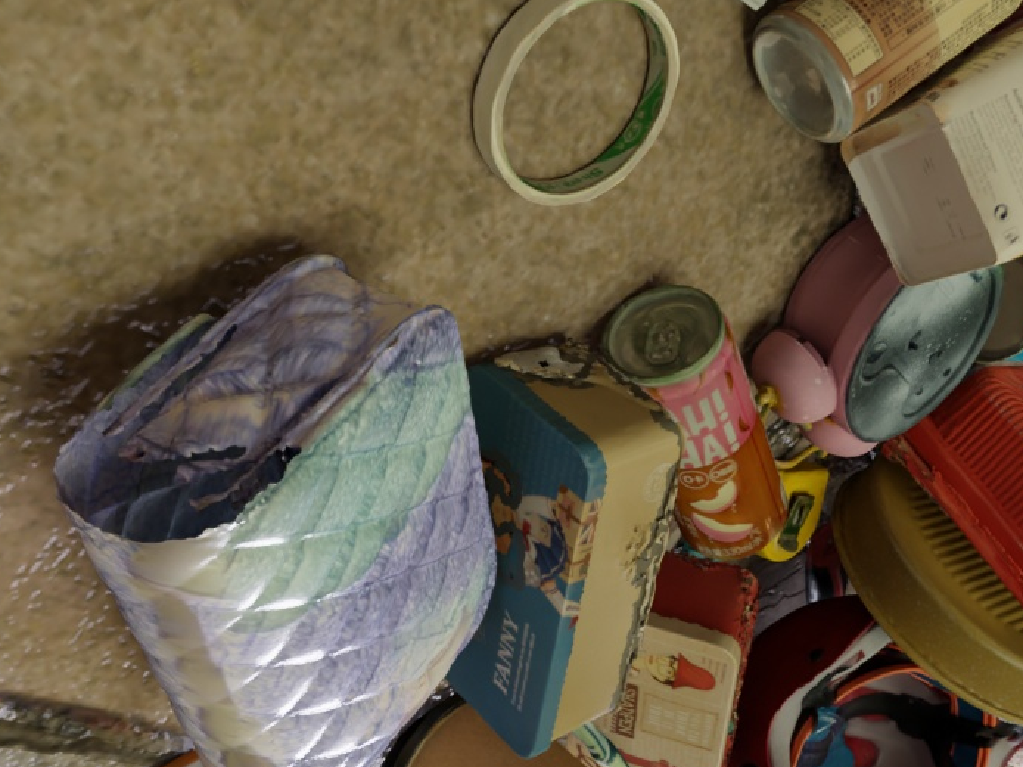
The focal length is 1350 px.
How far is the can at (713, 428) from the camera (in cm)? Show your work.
Edges: (644, 289), (758, 551)
Physical span: about 13.4 cm
Apparent span = sqrt((758 - 644)^2 + (551 - 289)^2) = 286 px
Distance = focal length * physical span / apparent span = 1350 * 13.4 / 286 = 63.3 cm
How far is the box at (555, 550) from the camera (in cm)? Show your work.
Edges: (568, 346), (539, 755)
Physical span: about 17.8 cm
Apparent span = sqrt((568 - 539)^2 + (755 - 346)^2) = 410 px
Distance = focal length * physical span / apparent span = 1350 * 17.8 / 410 = 58.6 cm
